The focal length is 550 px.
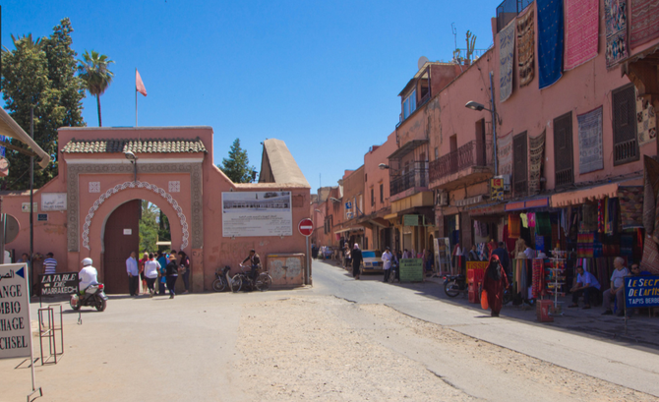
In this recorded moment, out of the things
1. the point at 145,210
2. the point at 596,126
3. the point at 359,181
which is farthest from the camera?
the point at 145,210

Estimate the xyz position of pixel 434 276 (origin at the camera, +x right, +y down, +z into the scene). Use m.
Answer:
(5.04, 3.64, 26.25)

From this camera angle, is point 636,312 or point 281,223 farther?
point 281,223

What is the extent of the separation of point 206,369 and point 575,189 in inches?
471

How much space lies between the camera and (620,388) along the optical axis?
20.3 feet

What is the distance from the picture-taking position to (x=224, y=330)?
1121cm

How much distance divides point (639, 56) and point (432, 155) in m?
17.2

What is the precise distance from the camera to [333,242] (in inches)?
2584

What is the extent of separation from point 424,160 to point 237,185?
1152 centimetres

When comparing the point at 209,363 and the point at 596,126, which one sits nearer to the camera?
the point at 209,363

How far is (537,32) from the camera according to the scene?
58.7 feet

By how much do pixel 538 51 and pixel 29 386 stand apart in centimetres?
1693

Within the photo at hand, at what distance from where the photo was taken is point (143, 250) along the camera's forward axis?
46.3 meters

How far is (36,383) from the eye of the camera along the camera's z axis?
23.2 feet

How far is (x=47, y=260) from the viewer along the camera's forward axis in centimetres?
1989

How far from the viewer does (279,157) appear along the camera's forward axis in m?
26.1

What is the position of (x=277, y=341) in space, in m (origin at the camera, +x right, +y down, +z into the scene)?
(-0.93, 2.53, 9.83)

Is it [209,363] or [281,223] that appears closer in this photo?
[209,363]

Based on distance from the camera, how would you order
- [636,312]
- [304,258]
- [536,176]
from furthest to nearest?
[304,258], [536,176], [636,312]

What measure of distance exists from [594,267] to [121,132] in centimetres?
1751

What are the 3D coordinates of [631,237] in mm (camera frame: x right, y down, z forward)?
(7606, 915, 13727)

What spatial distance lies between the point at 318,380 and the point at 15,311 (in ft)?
12.3

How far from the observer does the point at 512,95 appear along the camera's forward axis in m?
19.9
